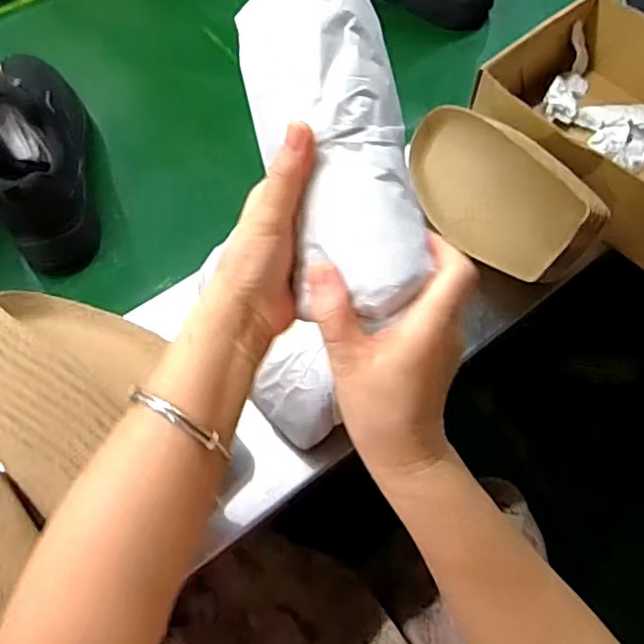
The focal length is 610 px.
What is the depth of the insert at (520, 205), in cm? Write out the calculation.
Opposite edges: (415, 131), (583, 256)
Real span ≈ 20.6 cm
Span in the image = √((583 − 415)² + (256 − 131)²) = 209 px
Depth = focal length × real span / span in the image = 610 × 20.6 / 209 = 60.1 cm
